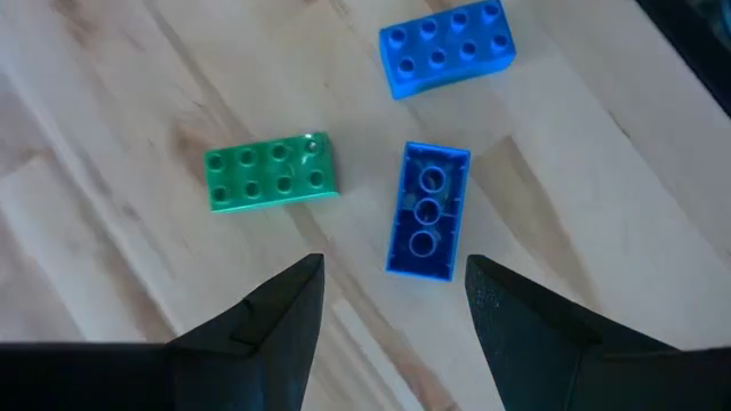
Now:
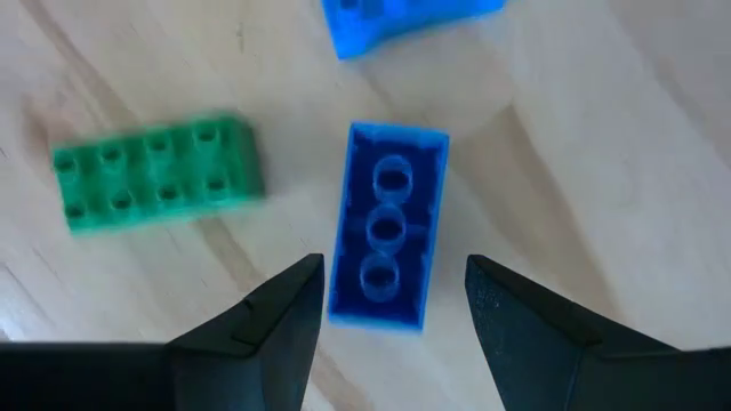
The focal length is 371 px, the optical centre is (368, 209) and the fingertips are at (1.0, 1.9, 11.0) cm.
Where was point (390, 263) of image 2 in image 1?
[430, 235]
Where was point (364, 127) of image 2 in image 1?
[414, 144]
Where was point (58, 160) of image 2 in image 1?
[210, 157]
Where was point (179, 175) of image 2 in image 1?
[291, 172]
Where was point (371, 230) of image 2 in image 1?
[417, 213]
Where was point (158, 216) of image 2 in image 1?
[275, 200]
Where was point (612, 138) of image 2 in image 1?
[581, 160]
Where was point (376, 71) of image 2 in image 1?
[418, 108]
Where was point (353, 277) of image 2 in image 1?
[405, 245]
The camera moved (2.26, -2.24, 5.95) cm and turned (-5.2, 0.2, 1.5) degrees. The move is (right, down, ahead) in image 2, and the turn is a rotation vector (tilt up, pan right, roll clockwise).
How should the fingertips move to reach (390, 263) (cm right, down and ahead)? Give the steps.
Match in image 1: (430, 235)
Lens distortion: small
Corrected for the turn = (430, 235) rotated by (5.2, -0.2, -1.5) degrees = (429, 200)
Disparity in y = 200 - 263 = -63 px
Pixels from centre = 200 - 209 = -9 px
Depth = (focal length * move down - pixels from centre * move ahead) / disparity = (371 * (-2.24) - (-9) * 5.95) / (-63) = (-831.04 - (-53.55)) / (-63) = -777.49 / (-63) = 12.3 cm
Right of the camera = (x - centre x) * depth / focal length = (390 - 368) * 12.3 / 371 = 0.7 cm
Down from the camera = (y - centre y) * depth / focal length = (263 - 209) * 12.3 / 371 = 1.8 cm
From the fingertips = (right, down, depth) - fingertips = (0.7, 1.8, 12.3) - (1.0, 1.9, 11.0) = (-0.3, -0.1, 1.3) cm
Between the fingers? maybe
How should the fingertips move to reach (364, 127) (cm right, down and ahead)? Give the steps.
Match in image 1: (414, 144)
Lens distortion: small
Corrected for the turn = (414, 144) rotated by (5.2, -0.2, -1.5) degrees = (411, 107)
Disparity in x = 411 - 364 = 47 px
Pixels from centre = 411 - 368 = 43 px
Depth = (focal length * move right - pixels from centre * move ahead) / disparity = (371 * 2.26 - 43 * 5.95) / 47 = (838.46 - 255.85) / 47 = 582.61 / 47 = 12.4 cm
Right of the camera = (x - centre x) * depth / focal length = (364 - 368) * 12.4 / 371 = -0.1 cm
Down from the camera = (y - centre y) * depth / focal length = (127 - 209) * 12.4 / 371 = -2.7 cm
From the fingertips = (right, down, depth) - fingertips = (-0.1, -2.7, 12.4) - (1.0, 1.9, 11.0) = (-1.1, -4.6, 1.4) cm
Between the fingers? no
